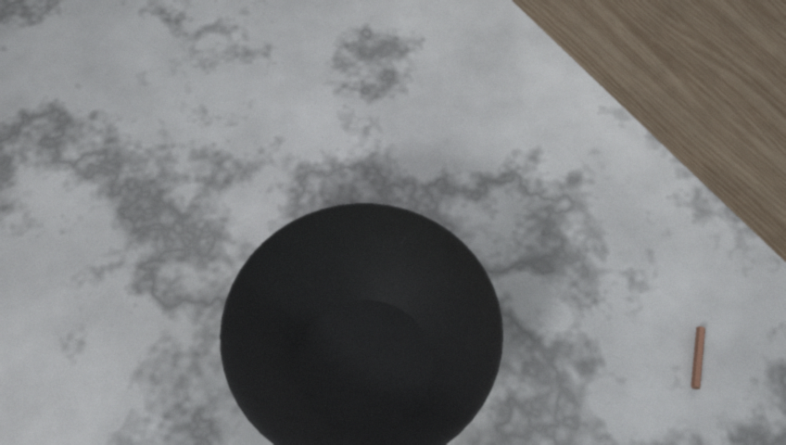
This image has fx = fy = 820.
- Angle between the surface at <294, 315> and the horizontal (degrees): 51 degrees
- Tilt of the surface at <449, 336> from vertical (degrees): 38 degrees
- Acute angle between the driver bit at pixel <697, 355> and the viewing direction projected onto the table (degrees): 14 degrees
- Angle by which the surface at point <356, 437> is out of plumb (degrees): 42 degrees
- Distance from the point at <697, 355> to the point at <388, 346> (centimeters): 16.1 centimeters
